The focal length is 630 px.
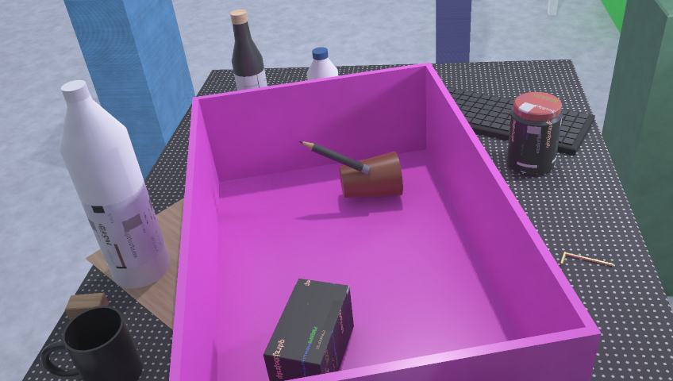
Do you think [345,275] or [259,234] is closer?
[345,275]

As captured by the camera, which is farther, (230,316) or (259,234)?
(259,234)

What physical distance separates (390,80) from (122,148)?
459 millimetres

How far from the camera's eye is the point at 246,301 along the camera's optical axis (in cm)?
88.6

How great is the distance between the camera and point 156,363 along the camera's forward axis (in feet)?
2.678

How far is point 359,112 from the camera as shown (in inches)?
42.81

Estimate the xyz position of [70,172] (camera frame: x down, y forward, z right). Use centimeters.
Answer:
(-2.3, 82.2, -34.7)

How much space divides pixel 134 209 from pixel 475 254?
488 millimetres

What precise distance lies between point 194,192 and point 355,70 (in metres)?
0.709

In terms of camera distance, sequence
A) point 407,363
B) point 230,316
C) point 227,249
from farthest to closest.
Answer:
1. point 227,249
2. point 230,316
3. point 407,363

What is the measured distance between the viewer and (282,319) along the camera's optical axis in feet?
2.461

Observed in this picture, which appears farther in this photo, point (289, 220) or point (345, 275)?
point (289, 220)

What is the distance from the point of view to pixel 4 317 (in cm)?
193.2

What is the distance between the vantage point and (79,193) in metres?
0.839

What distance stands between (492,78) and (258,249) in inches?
26.97

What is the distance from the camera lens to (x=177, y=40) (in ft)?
8.048

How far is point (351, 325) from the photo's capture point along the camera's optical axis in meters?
0.816

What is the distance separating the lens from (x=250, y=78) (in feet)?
3.975

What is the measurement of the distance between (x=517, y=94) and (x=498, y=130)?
6.69 inches

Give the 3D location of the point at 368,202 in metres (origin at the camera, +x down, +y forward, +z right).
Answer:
(0.019, 1.043, 0.053)

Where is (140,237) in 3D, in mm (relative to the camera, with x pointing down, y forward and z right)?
(67, 889, -276)

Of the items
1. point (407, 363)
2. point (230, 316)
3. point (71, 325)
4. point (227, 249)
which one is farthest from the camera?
point (227, 249)

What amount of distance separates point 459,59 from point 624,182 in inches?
40.36
